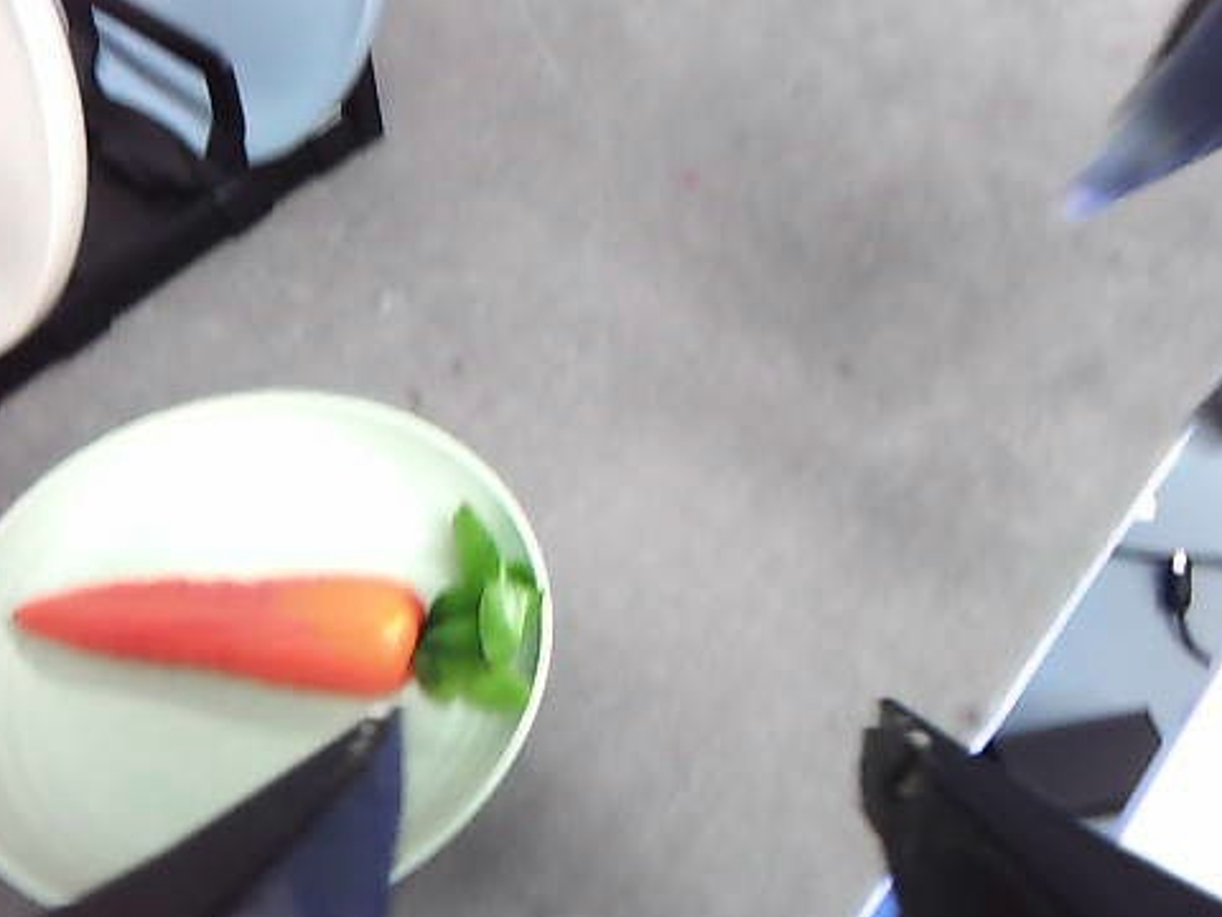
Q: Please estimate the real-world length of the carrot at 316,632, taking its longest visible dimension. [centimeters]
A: 13.3 centimeters.
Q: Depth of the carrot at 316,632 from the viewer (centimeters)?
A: 39.3 centimeters.
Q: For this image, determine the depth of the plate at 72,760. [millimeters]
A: 387 millimeters.
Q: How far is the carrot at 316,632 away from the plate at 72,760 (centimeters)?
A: 9.0 centimeters.
